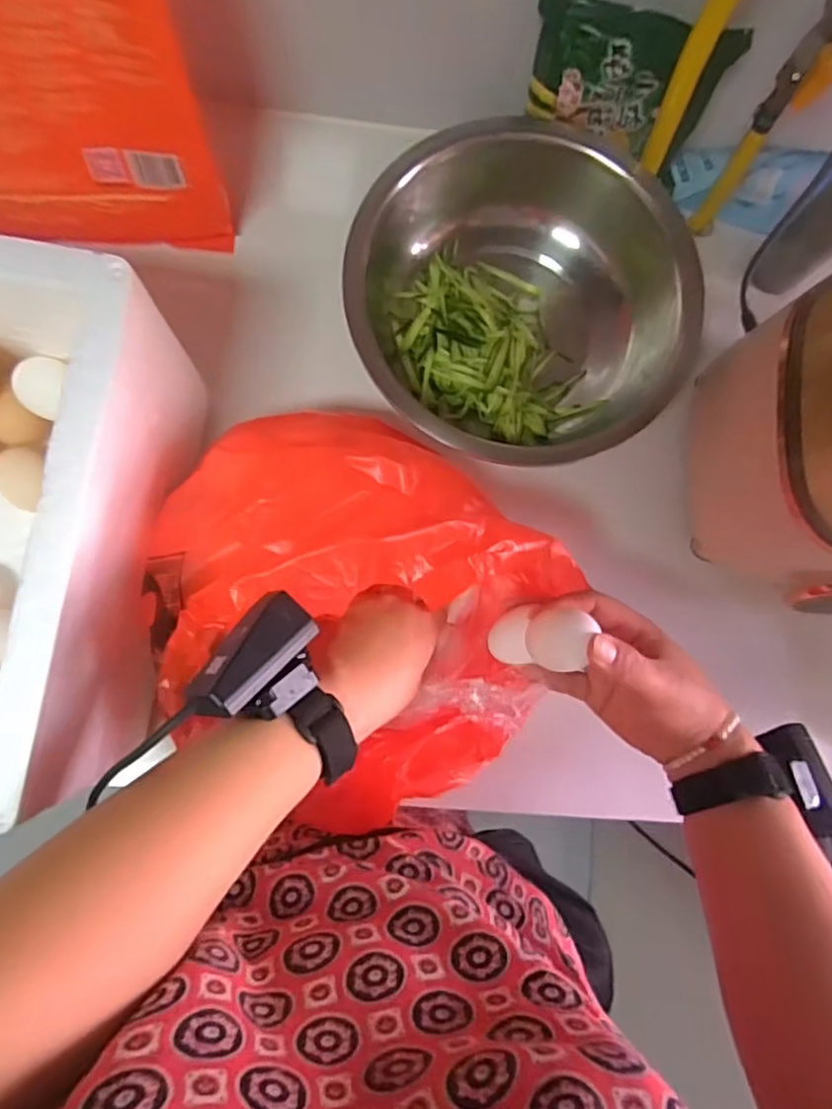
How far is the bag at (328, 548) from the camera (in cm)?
43.6
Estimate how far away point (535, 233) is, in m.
0.500
